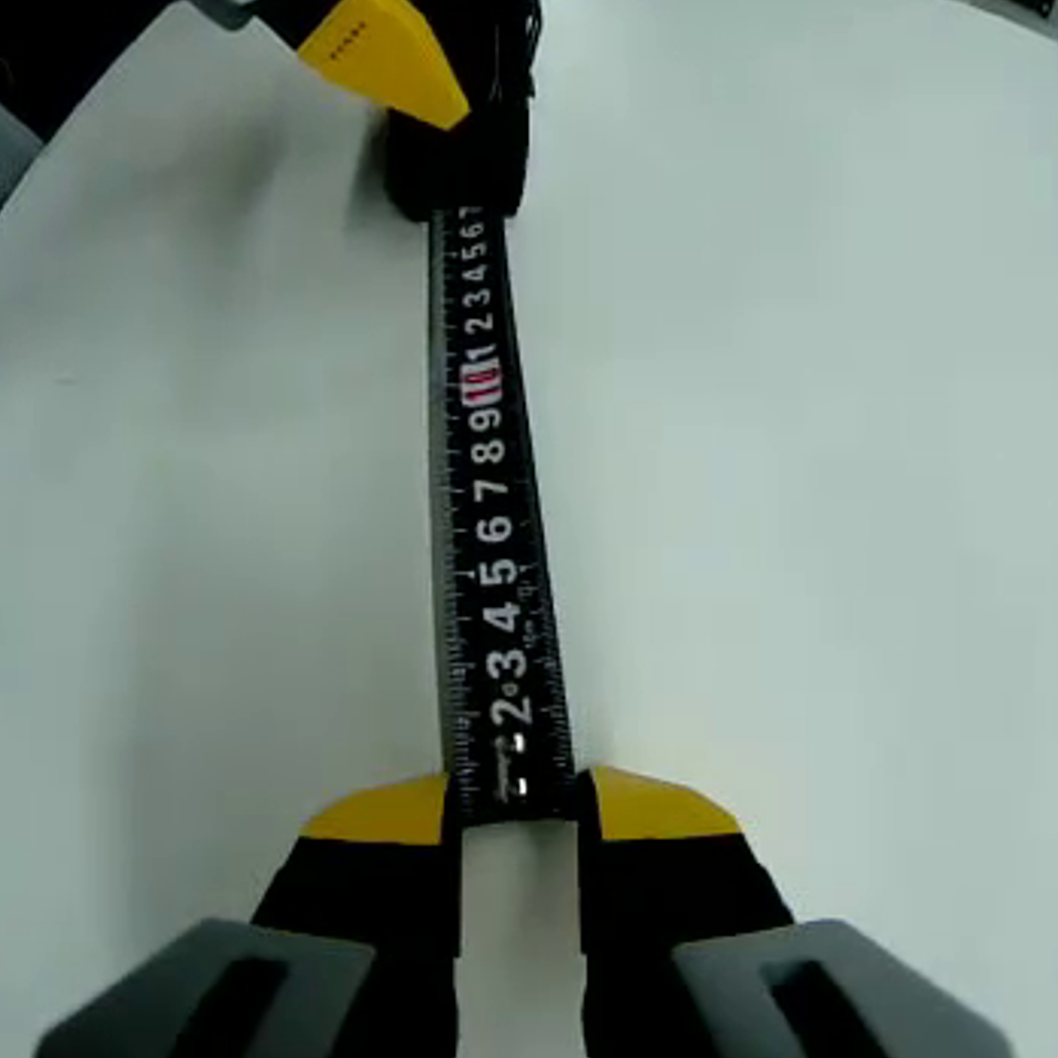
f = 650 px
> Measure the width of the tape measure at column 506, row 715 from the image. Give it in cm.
2.3 centimeters
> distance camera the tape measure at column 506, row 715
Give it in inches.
4.6 inches
